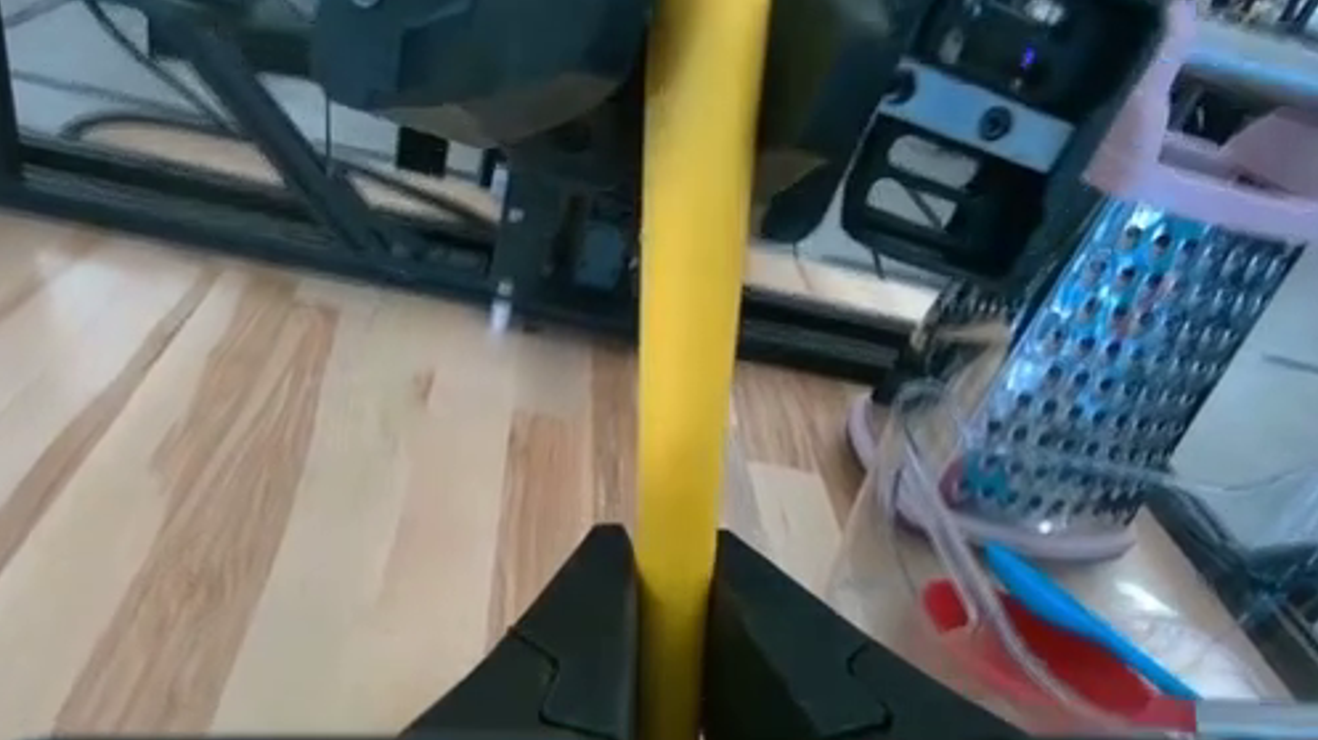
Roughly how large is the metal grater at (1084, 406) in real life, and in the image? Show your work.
Physical span ≈ 16.0 cm
Edge pixels: (1012, 521), (1200, 223)
Span in pixels = √((1200 − 1012)² + (521 − 223)²) = 352 px
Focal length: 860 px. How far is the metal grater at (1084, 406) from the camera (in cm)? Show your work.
Depth = focal length × physical span / span in pixels = 860 × 16.0 / 352 = 39.1 cm
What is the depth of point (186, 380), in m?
0.418
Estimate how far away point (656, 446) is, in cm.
8.5
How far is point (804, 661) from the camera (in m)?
0.068
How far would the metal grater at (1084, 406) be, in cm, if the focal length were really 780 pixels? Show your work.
Depth = focal length × physical span / span in pixels = 780 × 16.0 / 352 = 35.5 cm
